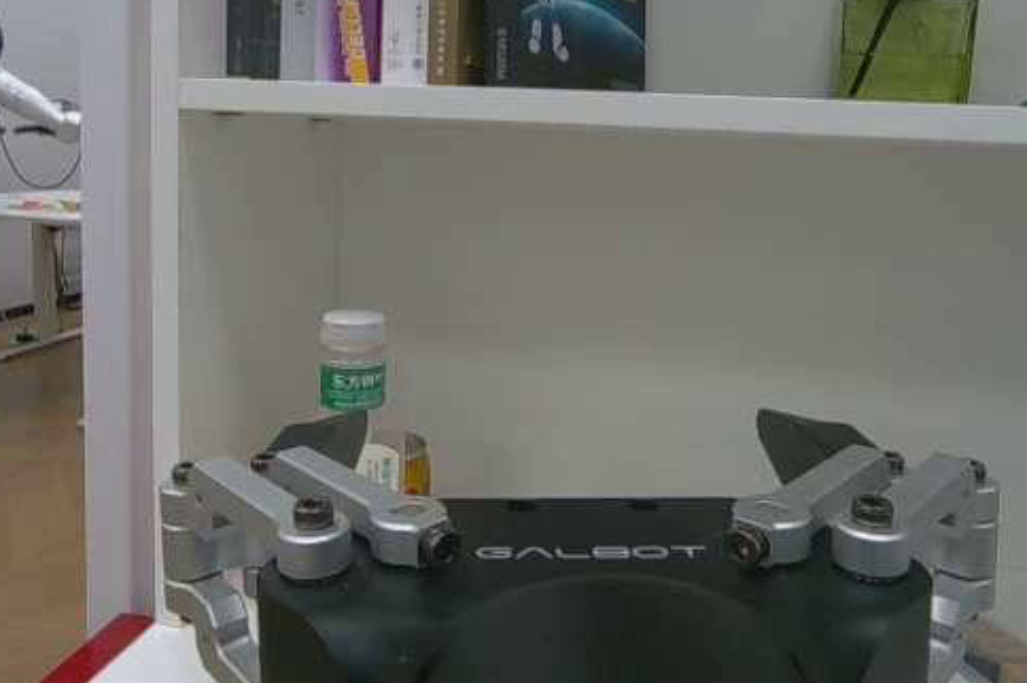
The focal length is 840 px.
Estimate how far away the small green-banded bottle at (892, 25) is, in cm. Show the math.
Real size ≈ 8.8 cm
Edge pixels: (844, 22), (975, 32)
Size in pixels = √((975 - 844)² + (32 - 22)²) = 131 px
Distance = focal length · real size / size in pixels = 840 · 8.8 / 131 = 56.4 cm
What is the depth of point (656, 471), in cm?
69.6
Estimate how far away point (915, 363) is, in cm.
64.9
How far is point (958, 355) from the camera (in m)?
0.64
